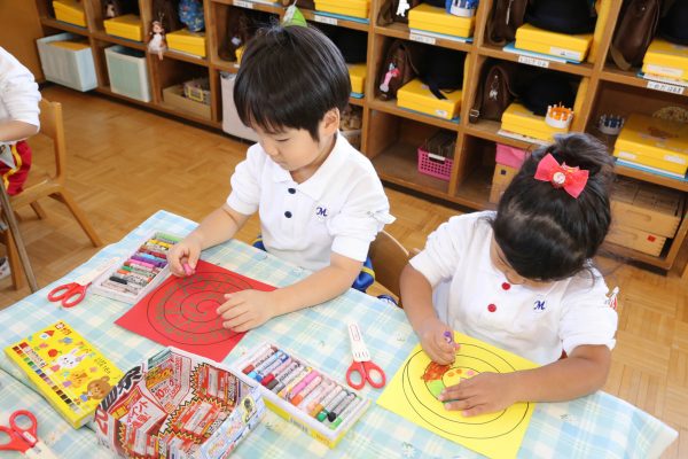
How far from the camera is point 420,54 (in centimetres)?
260

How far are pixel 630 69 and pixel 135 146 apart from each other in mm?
2411

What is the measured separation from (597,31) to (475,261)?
1.35 meters

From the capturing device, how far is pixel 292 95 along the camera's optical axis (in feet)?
3.33

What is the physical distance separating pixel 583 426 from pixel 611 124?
1800mm

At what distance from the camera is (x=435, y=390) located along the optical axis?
869mm

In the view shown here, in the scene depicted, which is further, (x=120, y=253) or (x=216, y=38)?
(x=216, y=38)

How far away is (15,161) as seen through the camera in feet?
6.04

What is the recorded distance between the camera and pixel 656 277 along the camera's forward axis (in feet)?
7.34

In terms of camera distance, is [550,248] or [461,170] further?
[461,170]

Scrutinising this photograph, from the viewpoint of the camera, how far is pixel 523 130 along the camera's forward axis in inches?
88.1

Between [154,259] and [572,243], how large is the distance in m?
0.76

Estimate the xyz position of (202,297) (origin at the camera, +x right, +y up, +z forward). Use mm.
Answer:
(-264, -127, 1044)

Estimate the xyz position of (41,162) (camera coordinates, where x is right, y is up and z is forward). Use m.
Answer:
(-1.53, 0.34, 2.84)

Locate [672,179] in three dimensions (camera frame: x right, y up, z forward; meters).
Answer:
(1.20, 0.18, 2.04)

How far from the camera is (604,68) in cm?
206

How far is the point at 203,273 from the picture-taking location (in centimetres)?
110

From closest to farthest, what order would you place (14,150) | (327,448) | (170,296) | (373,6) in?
1. (327,448)
2. (170,296)
3. (14,150)
4. (373,6)

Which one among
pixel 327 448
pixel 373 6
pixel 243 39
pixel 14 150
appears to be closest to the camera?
pixel 327 448

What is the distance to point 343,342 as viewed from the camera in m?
0.95

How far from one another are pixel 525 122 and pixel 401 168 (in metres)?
0.71

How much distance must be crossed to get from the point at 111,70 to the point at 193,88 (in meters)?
0.58

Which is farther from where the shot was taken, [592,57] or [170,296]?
[592,57]
